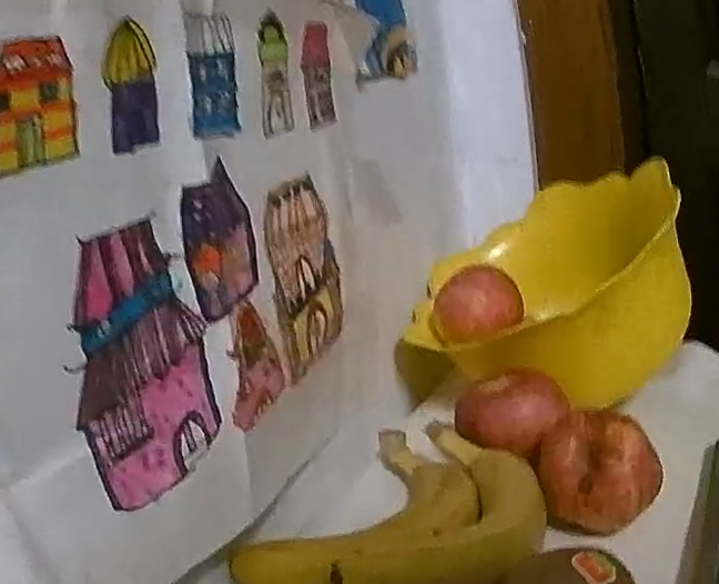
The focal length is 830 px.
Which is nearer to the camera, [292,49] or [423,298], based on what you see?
[292,49]

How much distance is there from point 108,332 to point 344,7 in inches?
10.68

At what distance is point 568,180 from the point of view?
26.60 inches

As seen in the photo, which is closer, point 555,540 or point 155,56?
point 155,56

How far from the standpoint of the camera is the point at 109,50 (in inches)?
11.54

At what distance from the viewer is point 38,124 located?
26.6 cm

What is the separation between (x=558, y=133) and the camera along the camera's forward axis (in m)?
0.668

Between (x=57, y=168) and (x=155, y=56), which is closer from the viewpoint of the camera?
(x=57, y=168)

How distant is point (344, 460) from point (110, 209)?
238mm

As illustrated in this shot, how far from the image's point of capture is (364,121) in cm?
51.9

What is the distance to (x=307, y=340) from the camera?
1.410ft

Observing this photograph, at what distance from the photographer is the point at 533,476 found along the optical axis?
41.1 centimetres

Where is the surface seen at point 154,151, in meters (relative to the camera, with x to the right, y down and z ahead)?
(-0.080, -0.057, 0.320)

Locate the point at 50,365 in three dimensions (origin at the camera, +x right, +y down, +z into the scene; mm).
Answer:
(-107, 25, 273)

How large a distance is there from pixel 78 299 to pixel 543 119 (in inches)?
19.05

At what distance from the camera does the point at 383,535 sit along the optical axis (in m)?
0.368

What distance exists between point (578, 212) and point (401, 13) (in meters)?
0.194
